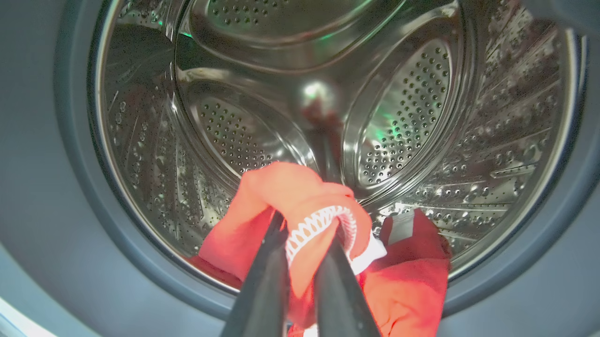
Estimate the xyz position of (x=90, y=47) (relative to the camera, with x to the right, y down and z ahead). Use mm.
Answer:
(-138, -88, 141)

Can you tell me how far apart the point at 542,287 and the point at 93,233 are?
11.19 inches

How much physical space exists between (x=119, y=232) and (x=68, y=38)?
5.40 inches

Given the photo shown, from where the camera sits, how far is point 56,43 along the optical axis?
112mm

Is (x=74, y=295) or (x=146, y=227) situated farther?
(x=146, y=227)

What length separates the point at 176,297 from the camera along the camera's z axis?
193mm

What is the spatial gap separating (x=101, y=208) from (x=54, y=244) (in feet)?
0.148

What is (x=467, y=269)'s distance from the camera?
0.551 feet

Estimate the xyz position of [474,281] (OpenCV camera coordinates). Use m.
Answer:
(0.124, 0.071, 0.158)

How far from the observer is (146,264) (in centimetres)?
19.1

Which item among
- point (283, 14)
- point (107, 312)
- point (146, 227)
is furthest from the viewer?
point (283, 14)

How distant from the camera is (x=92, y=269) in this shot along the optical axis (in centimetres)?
14.7

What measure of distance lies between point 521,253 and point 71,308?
0.272m

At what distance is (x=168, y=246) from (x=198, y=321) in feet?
0.243

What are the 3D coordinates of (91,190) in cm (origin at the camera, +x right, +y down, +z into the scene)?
(-15.3, 0.6, 16.1)

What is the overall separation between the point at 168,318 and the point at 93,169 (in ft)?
0.421

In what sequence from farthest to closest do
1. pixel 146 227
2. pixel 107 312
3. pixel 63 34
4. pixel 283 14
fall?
pixel 283 14 → pixel 146 227 → pixel 107 312 → pixel 63 34

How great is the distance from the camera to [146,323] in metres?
0.162

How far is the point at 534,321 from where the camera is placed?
0.393 ft

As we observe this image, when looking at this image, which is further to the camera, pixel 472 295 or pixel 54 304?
pixel 472 295

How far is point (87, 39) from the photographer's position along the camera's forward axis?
5.31 inches

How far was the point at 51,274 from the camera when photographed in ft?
0.399
